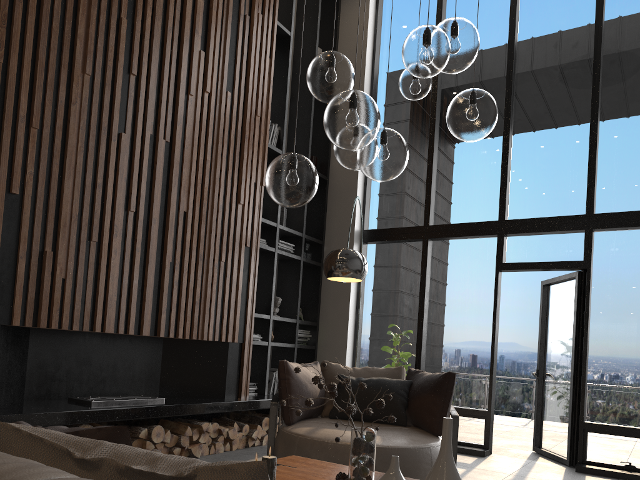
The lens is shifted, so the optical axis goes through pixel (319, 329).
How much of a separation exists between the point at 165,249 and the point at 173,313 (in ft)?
1.76

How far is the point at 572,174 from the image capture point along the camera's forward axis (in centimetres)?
564

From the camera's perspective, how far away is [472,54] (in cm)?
232

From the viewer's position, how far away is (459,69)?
7.73ft

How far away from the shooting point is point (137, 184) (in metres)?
4.25

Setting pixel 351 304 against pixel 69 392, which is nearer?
pixel 69 392

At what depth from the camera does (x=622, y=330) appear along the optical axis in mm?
5294

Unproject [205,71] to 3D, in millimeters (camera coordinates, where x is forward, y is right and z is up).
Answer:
(4844, -1015, 2280)

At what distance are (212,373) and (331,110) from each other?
347 centimetres

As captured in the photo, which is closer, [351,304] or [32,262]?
[32,262]

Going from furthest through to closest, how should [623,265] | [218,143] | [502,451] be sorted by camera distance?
[502,451], [623,265], [218,143]

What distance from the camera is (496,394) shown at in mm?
10387

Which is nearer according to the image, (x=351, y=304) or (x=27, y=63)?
(x=27, y=63)

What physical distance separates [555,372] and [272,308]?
317 centimetres

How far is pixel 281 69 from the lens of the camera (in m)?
6.18

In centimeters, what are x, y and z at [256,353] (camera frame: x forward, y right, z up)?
(608, -71, -27)

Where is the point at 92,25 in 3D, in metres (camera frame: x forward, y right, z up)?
(3.88, -1.61, 2.15)

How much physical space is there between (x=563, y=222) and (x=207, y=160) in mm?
3562

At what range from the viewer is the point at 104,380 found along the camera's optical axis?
15.1ft

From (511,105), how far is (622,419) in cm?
346

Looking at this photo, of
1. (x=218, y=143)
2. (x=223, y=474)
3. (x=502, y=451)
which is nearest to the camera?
(x=223, y=474)

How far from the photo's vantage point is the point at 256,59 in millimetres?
5396

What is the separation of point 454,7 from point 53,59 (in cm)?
482
